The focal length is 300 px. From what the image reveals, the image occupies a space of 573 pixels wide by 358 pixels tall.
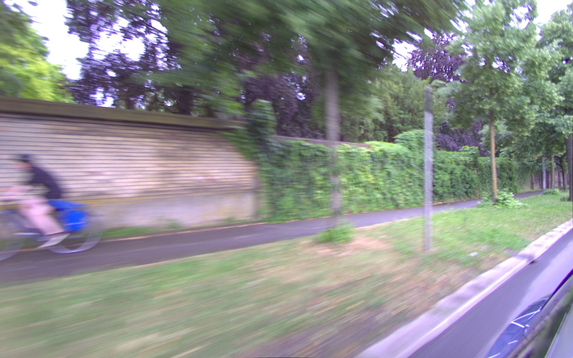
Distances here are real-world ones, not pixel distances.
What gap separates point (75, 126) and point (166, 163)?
72.8 inches

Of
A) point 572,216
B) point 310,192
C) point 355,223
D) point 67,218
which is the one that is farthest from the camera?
point 572,216

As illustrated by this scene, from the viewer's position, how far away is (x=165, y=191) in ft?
22.7

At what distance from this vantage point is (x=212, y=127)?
761 cm

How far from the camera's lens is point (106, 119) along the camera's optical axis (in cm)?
609

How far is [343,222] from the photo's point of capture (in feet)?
28.3

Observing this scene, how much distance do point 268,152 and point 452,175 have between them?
12.1 metres

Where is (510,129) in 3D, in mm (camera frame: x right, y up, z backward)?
(11678, 2251, -15213)

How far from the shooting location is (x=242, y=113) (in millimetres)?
9004

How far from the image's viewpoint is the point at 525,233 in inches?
272

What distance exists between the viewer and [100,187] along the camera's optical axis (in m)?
6.10

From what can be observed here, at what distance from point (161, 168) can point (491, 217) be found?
9115mm

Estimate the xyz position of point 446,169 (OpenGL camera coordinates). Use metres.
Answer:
(8.56, 0.33, -15.52)

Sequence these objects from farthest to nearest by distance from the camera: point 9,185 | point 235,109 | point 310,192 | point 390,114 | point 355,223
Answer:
point 390,114 > point 310,192 > point 355,223 > point 235,109 > point 9,185

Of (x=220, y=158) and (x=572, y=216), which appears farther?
(x=572, y=216)

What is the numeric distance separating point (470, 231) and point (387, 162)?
5.92 m

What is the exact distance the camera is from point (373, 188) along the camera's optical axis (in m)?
11.9

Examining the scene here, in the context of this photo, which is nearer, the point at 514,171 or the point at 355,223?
the point at 355,223

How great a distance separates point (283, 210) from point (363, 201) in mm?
4116

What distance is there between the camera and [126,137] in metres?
6.40

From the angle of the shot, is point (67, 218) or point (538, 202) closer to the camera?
point (67, 218)

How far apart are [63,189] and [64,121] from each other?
5.43ft

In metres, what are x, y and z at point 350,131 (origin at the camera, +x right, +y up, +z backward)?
(3.98, 2.48, -17.43)
